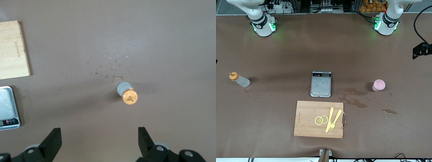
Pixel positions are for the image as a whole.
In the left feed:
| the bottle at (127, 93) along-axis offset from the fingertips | 12 inches |
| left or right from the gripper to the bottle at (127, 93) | right |
